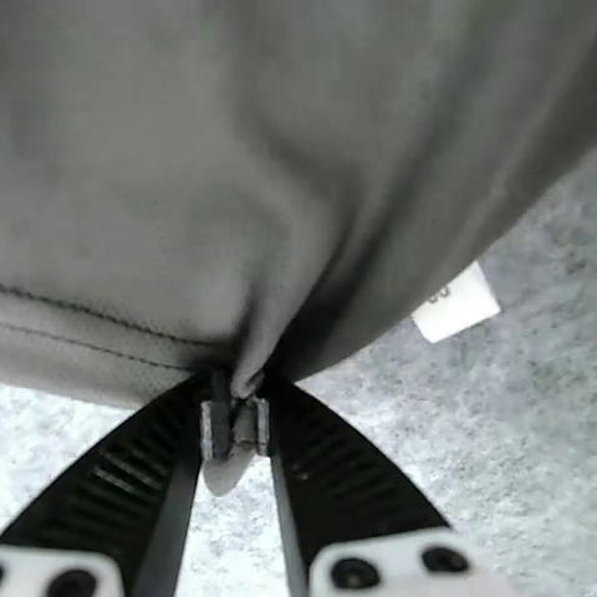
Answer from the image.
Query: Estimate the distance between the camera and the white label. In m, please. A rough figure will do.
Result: approximately 0.11 metres
